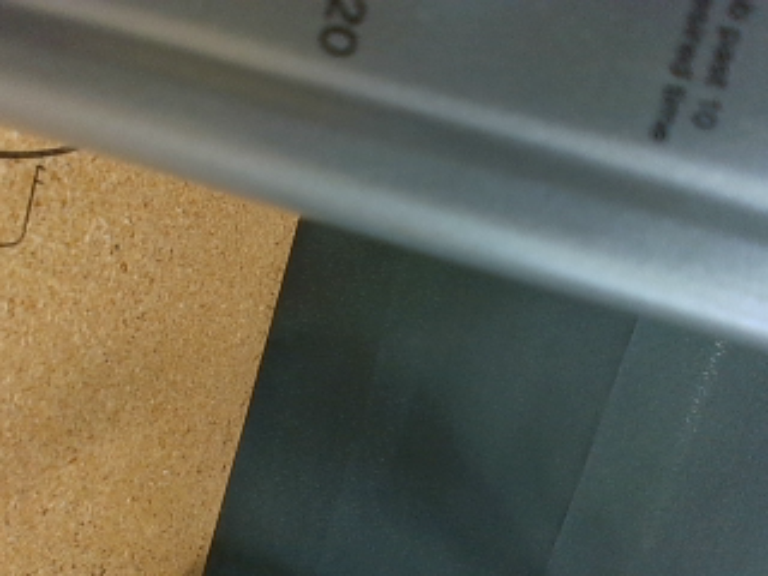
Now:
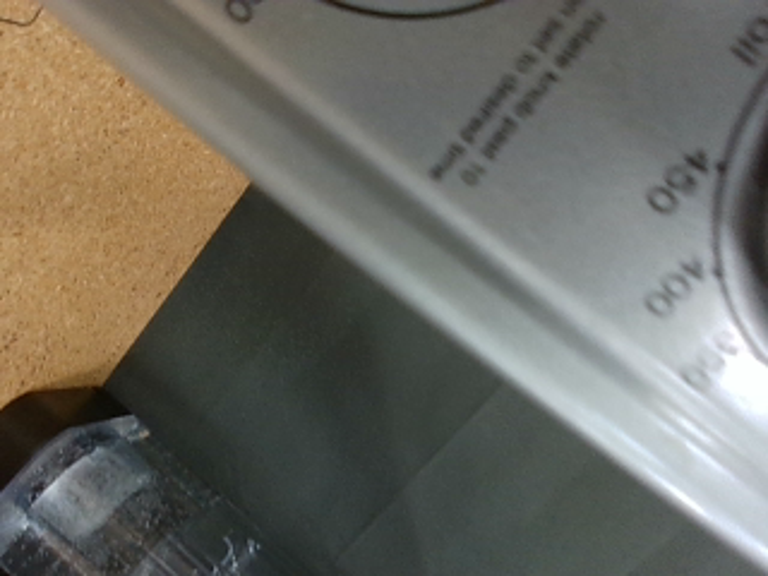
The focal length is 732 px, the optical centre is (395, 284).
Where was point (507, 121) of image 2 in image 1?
[724, 32]
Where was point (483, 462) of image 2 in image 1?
[614, 507]
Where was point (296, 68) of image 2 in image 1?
[431, 79]
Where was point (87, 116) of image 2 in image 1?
[103, 313]
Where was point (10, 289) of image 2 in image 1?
[83, 520]
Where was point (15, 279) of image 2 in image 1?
[85, 508]
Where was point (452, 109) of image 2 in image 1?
[649, 45]
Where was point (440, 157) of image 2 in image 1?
[656, 110]
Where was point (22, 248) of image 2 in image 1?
[82, 473]
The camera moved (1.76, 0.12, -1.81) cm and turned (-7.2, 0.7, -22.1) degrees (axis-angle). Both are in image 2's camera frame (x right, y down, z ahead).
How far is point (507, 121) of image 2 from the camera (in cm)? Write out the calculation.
Match in image 1: (724, 32)
Lens distortion: small
Without the rotation = (724, 32) rotated by (7.2, -0.7, 22.1) degrees = (817, 78)
Parallax in x = 817 − 507 = 310 px
Pixels from centre = 817 − 395 = 422 px
Depth = (focal length × move right − pixels from centre × move ahead) ÷ parallax = (732 × 1.76 − 422 × (-1.81)) ÷ 310 = (1288.32 − (-763.82)) ÷ 310 = 2052.14 ÷ 310 = 6.6 cm
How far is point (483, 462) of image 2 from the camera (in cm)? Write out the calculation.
Match in image 1: (614, 507)
Lens distortion: small
Without the rotation = (614, 507) rotated by (7.2, -0.7, 22.1) degrees = (518, 472)
Parallax in x = 518 − 483 = 35 px
Pixels from centre = 518 − 395 = 123 px
Depth = (focal length × move right − pixels from centre × move ahead) ÷ parallax = (732 × 1.76 − 123 × (-1.81)) ÷ 35 = (1288.32 − (-222.63)) ÷ 35 = 1510.95 ÷ 35 = 43.2 cm
